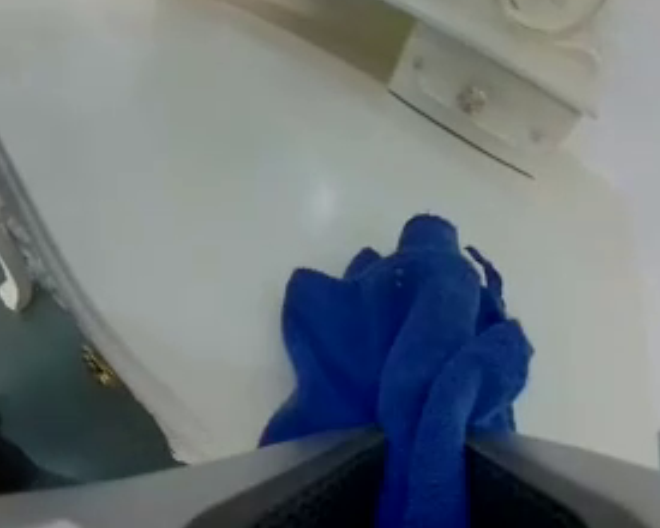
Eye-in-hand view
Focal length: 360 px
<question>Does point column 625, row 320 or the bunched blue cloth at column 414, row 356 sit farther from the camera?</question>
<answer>Point column 625, row 320.</answer>
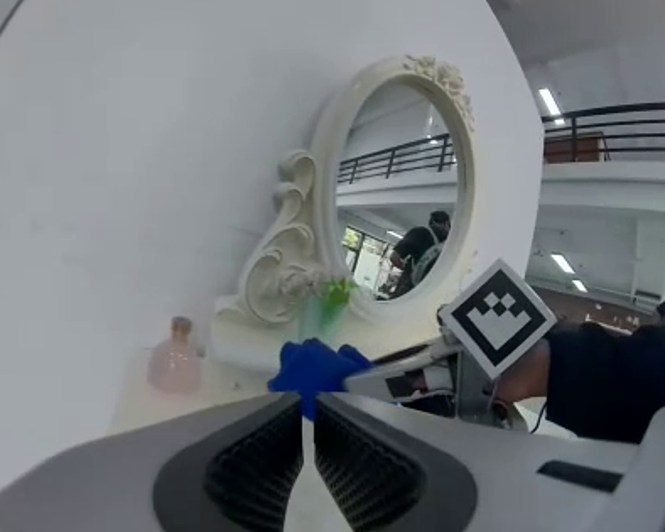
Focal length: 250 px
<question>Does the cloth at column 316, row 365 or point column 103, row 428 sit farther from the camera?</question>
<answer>Point column 103, row 428.</answer>
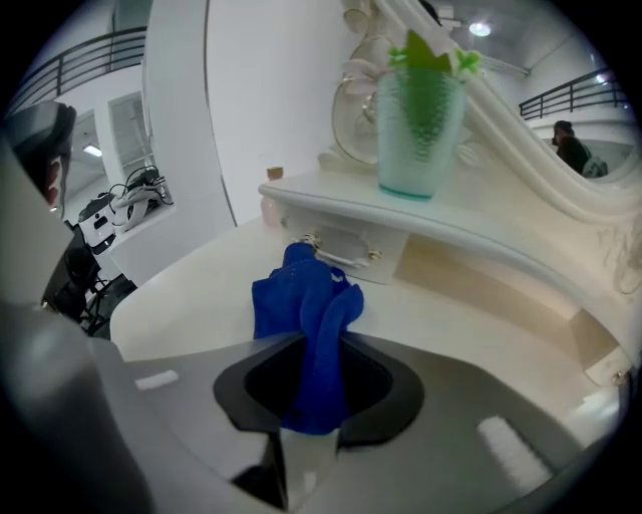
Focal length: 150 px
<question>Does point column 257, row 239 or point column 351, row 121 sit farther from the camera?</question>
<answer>Point column 257, row 239.</answer>
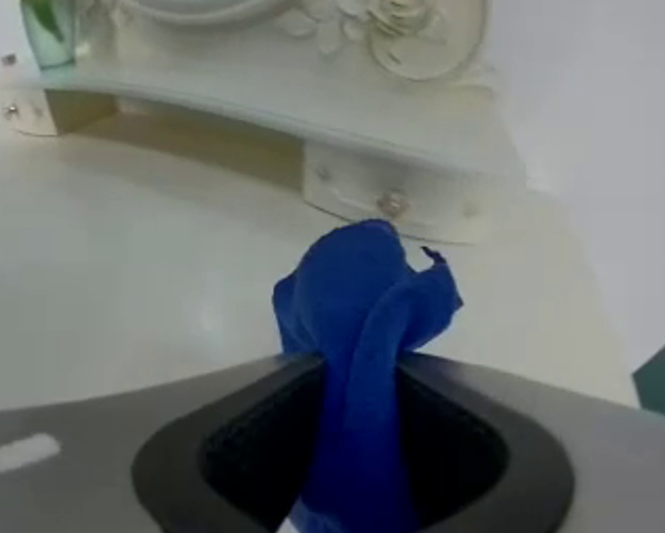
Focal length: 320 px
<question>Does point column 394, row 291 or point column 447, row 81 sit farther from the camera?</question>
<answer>Point column 447, row 81.</answer>
